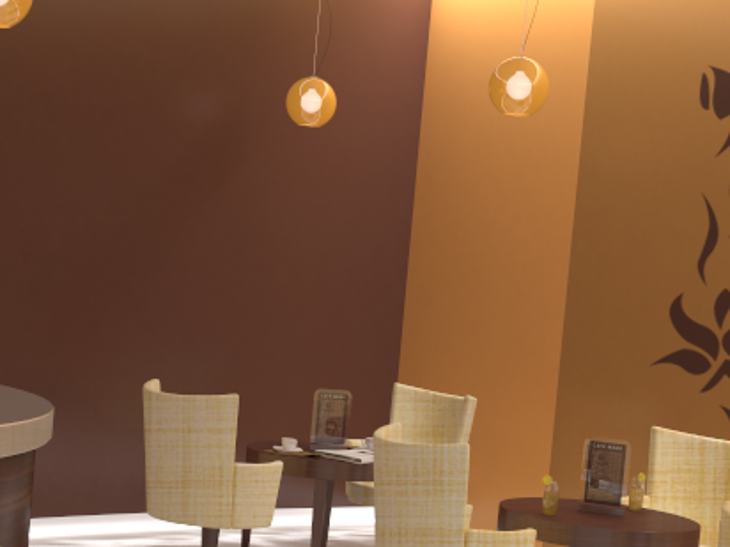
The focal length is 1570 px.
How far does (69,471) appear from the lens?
899 centimetres

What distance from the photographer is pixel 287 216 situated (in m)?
9.97

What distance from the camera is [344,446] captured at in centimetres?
849

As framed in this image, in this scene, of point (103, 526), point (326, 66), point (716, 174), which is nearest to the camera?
point (716, 174)

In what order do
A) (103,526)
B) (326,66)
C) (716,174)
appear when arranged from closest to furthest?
(716,174), (103,526), (326,66)

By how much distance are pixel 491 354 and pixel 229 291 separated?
169 cm

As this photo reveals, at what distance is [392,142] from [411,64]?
0.54 meters

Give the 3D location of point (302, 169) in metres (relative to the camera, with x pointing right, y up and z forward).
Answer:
(-0.40, 0.66, 10.03)

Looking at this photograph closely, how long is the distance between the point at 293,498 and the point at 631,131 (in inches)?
125

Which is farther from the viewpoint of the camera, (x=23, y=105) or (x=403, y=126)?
(x=403, y=126)

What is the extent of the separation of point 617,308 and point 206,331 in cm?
248

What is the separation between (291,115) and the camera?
9.31 m

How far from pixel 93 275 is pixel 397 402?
1963mm

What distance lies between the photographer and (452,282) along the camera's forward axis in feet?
33.5

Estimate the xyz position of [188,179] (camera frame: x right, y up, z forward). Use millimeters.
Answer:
(-1064, 564, 9471)

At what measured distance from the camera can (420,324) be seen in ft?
34.3

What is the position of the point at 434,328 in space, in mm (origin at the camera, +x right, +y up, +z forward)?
(455, -362, 10328)

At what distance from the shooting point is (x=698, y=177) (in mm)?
8659

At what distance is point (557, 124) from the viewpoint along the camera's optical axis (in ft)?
31.4

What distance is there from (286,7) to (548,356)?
107 inches

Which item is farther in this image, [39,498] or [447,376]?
[447,376]

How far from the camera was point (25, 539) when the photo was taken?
5094 mm

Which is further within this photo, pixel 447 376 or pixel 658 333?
pixel 447 376
